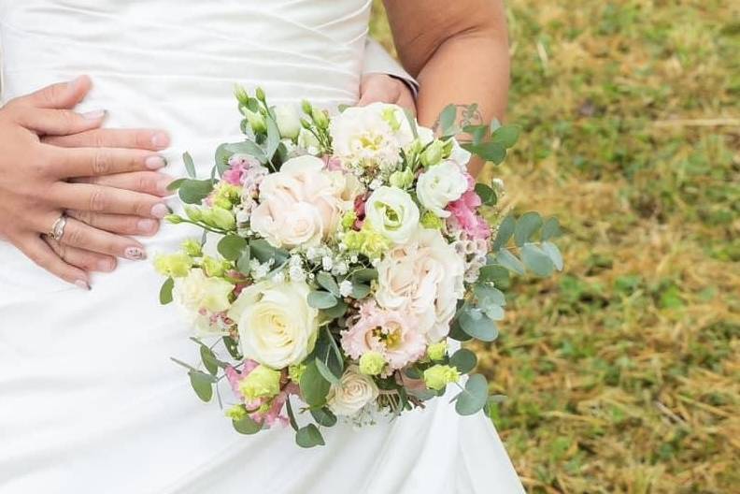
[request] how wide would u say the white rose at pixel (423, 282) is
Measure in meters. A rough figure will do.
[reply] Best guess: 0.09 m.
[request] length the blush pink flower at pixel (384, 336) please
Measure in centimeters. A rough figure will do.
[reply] Estimated 6 cm.
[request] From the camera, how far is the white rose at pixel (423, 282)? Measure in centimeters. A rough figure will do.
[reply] The camera is 121 cm from the white rose at pixel (423, 282).
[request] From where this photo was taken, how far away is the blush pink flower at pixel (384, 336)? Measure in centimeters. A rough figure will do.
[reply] Close to 120 cm.
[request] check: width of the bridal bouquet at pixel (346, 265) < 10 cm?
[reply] nope
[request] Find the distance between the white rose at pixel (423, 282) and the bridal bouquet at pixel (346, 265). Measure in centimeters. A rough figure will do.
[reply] ~6 cm
